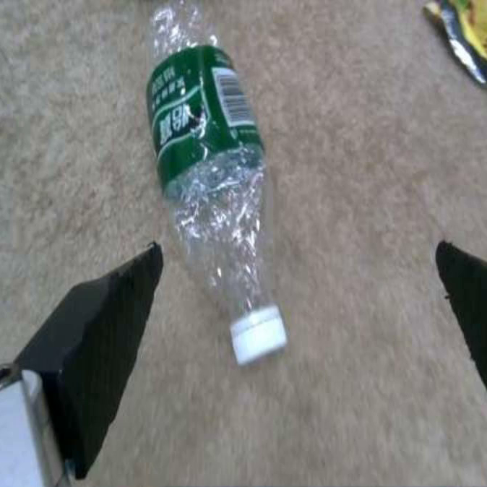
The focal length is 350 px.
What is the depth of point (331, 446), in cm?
20.2
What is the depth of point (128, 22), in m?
0.25
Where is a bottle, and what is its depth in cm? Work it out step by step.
Pixel: (207, 141)
Edges: (162, 190), (265, 171)
Size in pixels = √((265 - 162)² + (190 - 171)²) = 105 px
Actual size ≈ 6.1 cm
Depth = focal length × actual size / size in pixels = 350 × 6.1 / 105 = 20.3 cm
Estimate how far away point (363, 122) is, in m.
0.28
